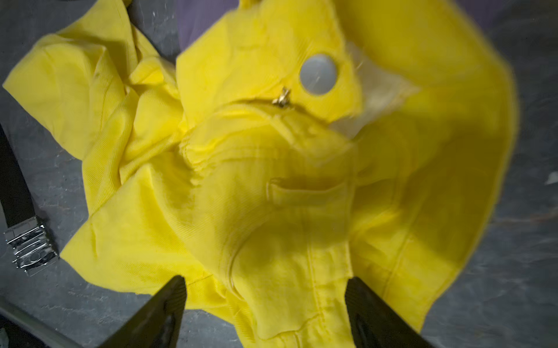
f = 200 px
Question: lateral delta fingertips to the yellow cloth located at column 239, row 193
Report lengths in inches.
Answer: Probably 0.8 inches to the left.

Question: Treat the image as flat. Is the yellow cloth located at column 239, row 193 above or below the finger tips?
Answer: In the image, the yellow cloth located at column 239, row 193 is above the finger tips.

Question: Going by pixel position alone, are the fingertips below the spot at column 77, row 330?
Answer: No.

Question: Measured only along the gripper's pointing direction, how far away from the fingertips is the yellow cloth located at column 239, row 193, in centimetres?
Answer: Close to 5.2 centimetres.

